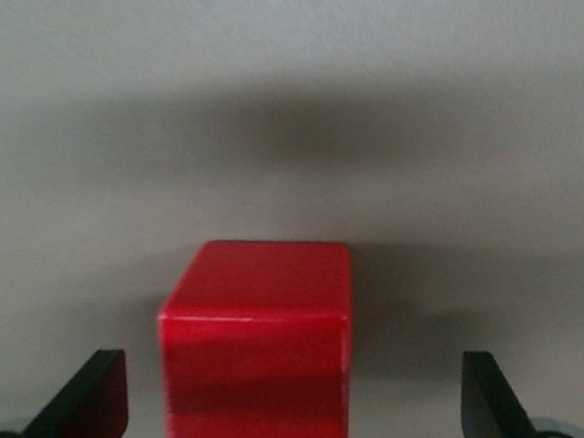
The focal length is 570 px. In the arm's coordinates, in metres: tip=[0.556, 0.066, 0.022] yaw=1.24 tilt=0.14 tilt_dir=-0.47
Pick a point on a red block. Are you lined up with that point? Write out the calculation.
Red block: at (255, 374)
Spot straight below the gripper: (295, 364)
Error right in the image ≈ -0.009 m
Error up in the image ≈ 0.008 m
Image right, in the arm's axes = (cos(yaw), sin(yaw)) = (cos(1.24), sin(1.24)) = (0.325, 0.946)
Image up, in the arm's axes = (-sin(yaw), cos(yaw)) = (-0.946, 0.325)
Move = error right × image right + error up × image up = -0.009 × (0.325, 0.946) + 0.008 × (-0.946, 0.325) = (-0.010, -0.006) m
Target = tip + move = (0.556, 0.066) + (-0.010, -0.006) = (0.546, 0.060) m
Length of the move = √((-0.010)² + (-0.006)²) = 0.012 m
Lined up (within 0.02 m)? 0.012 < 0.02, so yes
